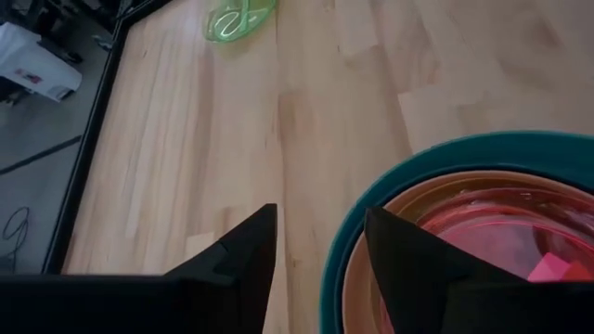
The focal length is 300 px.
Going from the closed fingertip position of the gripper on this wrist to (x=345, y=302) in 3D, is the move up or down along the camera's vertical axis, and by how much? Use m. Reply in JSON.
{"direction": "down", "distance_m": 0.080}

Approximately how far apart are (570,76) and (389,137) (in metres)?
0.156

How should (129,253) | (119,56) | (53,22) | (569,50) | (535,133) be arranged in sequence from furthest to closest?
(53,22) → (119,56) → (129,253) → (569,50) → (535,133)

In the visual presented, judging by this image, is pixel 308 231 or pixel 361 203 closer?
pixel 361 203

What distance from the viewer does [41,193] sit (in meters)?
2.386

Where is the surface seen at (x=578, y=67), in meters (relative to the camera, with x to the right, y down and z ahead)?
(0.238, -0.088, 0.254)

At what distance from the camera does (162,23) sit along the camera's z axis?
624 millimetres

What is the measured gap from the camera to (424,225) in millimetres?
230

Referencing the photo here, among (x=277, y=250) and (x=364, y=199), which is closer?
(x=364, y=199)

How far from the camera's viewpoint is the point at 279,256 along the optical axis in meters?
0.307

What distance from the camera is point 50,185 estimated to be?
237.9 centimetres

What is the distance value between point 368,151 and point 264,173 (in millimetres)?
125

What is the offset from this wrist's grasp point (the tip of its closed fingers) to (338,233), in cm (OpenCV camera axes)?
(2.2, 3.2, 13.5)

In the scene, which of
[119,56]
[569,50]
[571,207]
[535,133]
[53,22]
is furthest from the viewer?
[53,22]

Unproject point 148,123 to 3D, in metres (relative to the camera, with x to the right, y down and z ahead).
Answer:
(-0.252, -0.078, 0.501)

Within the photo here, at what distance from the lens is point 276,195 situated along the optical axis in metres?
0.337

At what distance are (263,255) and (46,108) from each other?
3981mm

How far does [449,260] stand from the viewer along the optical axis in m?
0.066

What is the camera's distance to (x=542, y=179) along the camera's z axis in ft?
0.646

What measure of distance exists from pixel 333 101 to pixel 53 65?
137.21 inches

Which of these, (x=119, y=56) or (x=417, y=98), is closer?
(x=417, y=98)

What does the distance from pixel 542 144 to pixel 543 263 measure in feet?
0.265

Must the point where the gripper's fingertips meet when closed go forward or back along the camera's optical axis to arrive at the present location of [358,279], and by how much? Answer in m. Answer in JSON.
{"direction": "forward", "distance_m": 0.118}

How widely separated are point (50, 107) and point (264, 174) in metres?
3.700

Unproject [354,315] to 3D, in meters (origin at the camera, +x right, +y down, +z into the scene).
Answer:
(0.040, 0.106, 0.218)

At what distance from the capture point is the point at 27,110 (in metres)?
3.237

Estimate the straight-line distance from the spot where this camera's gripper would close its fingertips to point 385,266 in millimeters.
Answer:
28
